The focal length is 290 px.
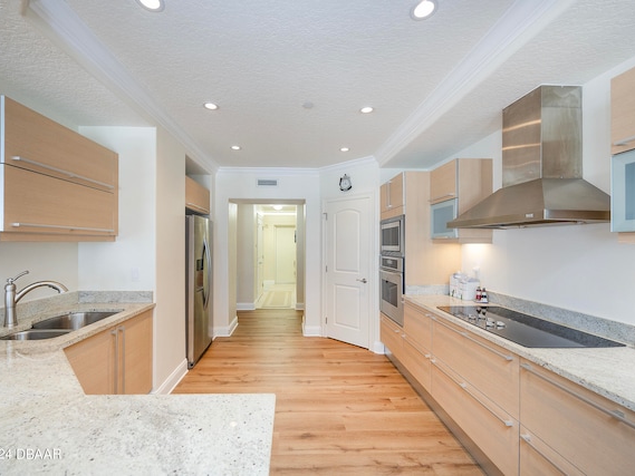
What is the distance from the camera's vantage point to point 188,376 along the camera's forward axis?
3061 mm

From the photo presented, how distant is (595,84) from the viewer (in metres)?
1.64

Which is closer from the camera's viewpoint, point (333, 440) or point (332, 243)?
point (333, 440)

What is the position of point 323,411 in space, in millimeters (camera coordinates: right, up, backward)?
(55, -1459, -2402)

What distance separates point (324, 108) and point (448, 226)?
4.69 feet

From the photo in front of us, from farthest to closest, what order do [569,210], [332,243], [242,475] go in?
[332,243]
[569,210]
[242,475]

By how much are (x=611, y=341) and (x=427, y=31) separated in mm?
1928

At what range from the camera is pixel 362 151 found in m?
3.53

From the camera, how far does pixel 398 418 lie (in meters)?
2.30

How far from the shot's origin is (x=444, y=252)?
2979 mm

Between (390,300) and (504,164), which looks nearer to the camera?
(504,164)

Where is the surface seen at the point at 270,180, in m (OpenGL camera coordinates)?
(-0.70, 0.88, -4.38)

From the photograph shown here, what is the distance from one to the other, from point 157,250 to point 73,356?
41.3 inches

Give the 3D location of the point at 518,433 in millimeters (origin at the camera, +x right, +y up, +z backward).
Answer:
(1012, -980, -1399)

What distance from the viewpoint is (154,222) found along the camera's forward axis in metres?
2.49

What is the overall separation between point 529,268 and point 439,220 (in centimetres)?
90

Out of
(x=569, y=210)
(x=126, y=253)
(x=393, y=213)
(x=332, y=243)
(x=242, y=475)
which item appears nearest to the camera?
(x=242, y=475)

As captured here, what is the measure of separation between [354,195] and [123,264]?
272 cm

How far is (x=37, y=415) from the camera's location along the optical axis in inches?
32.0

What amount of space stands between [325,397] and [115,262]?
217 cm

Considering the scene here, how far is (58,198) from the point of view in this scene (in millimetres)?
1849

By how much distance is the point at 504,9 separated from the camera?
1.36m

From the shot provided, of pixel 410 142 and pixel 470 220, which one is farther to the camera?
pixel 410 142
